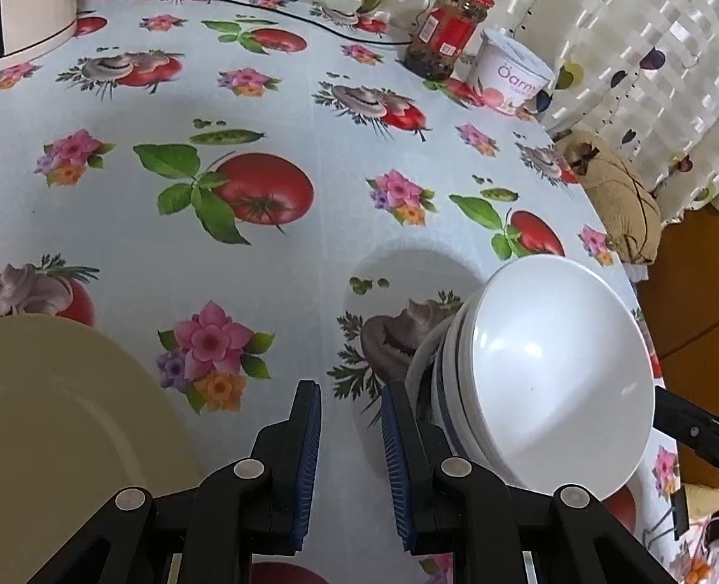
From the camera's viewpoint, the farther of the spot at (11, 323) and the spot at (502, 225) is the spot at (502, 225).
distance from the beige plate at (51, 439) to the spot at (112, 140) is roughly 0.21 m
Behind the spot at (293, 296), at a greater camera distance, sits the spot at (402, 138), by 0.12 m.
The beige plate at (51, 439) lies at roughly 0.11 m from the camera.
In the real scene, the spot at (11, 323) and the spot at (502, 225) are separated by 0.35 m, point to point.
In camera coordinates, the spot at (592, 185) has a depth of 0.59 m.
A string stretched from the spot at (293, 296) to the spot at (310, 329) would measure 0.02 m.
